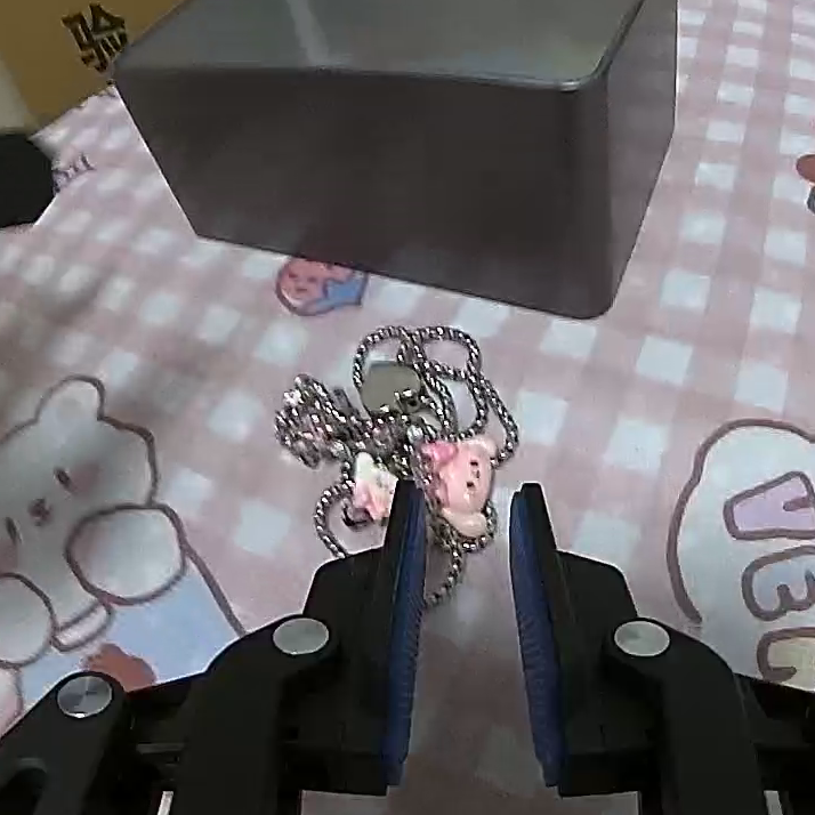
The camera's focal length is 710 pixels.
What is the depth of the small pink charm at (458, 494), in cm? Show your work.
True size ≈ 2.0 cm
Opposite edges: (458, 443), (458, 532)
Size in the image = 532 − 443 = 89 px
Depth = focal length × true size ÷ size in the image = 710 × 2.0 ÷ 89 = 16.0 cm
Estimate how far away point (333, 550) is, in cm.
14.4
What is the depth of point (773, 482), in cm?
13.7
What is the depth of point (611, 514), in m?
0.139
